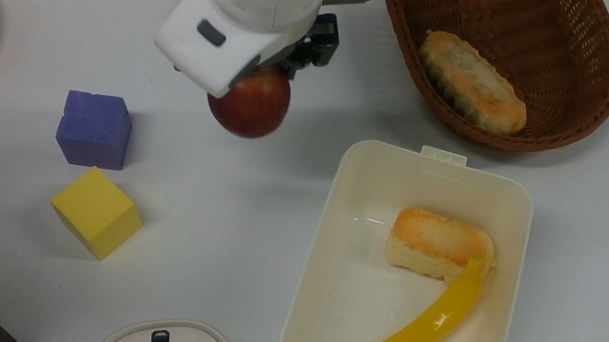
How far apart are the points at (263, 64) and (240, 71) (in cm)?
8.4
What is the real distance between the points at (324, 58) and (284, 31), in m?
0.158
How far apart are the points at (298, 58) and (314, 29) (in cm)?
4.6
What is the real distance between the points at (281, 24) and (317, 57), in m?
0.172
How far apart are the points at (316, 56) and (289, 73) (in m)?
0.049
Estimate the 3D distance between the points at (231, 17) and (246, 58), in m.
0.030
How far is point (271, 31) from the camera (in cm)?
56.6
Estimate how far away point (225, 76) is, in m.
0.572
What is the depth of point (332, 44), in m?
0.694
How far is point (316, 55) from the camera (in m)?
0.730
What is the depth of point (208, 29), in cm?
56.9
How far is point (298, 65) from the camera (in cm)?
74.4
